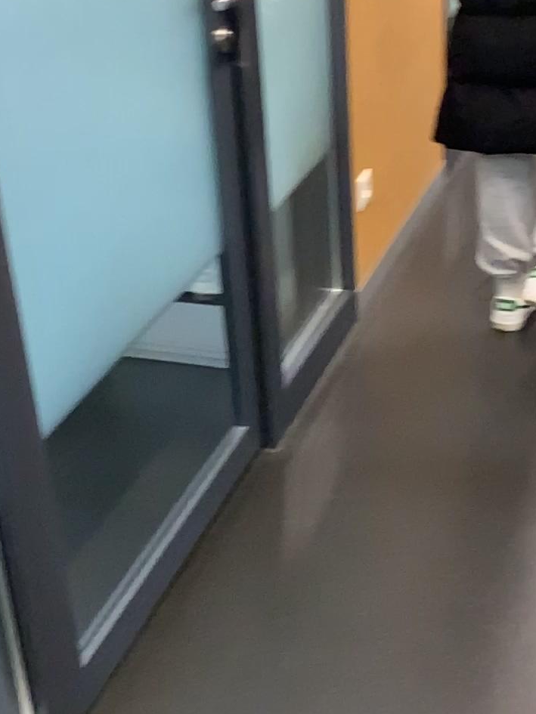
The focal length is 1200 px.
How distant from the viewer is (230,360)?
259cm

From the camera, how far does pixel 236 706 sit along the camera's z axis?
6.62 feet

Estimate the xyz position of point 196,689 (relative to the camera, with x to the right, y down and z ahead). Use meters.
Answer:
(-0.12, 0.56, 2.06)

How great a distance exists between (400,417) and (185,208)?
2.78 ft

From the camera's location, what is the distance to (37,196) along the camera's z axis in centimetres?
169

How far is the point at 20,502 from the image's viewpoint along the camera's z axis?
5.43ft

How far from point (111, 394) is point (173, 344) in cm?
24

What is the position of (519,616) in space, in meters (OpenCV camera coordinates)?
(0.44, 0.45, 2.17)

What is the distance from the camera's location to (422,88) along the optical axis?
338 cm

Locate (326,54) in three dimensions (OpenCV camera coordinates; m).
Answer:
(0.14, -0.70, 2.75)

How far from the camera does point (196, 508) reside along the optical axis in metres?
2.42

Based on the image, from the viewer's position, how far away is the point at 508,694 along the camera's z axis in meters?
2.00

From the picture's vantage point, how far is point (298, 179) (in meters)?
2.80

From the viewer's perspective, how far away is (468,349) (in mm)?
3031
